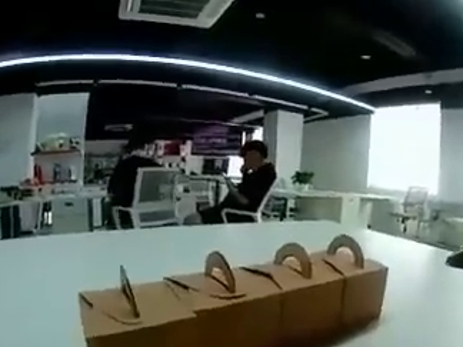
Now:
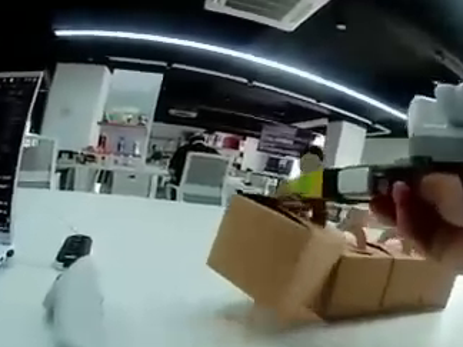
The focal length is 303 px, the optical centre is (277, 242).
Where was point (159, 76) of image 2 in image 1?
[86, 95]
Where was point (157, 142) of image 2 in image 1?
[99, 160]
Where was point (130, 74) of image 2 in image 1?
[59, 98]
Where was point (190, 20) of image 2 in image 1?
[109, 33]
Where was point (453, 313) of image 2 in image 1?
[387, 330]
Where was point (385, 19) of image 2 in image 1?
[305, 1]
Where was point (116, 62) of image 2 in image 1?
[44, 87]
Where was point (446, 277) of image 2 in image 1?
[372, 289]
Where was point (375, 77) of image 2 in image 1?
[304, 62]
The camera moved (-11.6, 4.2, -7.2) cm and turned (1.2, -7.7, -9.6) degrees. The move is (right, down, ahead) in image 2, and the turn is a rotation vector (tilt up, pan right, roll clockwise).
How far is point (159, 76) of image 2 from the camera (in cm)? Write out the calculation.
Same point in image 1: (86, 95)
Lens distortion: too large to triangulate
Depth ≈ 338.3 cm
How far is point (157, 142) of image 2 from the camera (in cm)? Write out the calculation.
Same point in image 1: (99, 160)
Lens distortion: too large to triangulate
Depth ≈ 505.7 cm
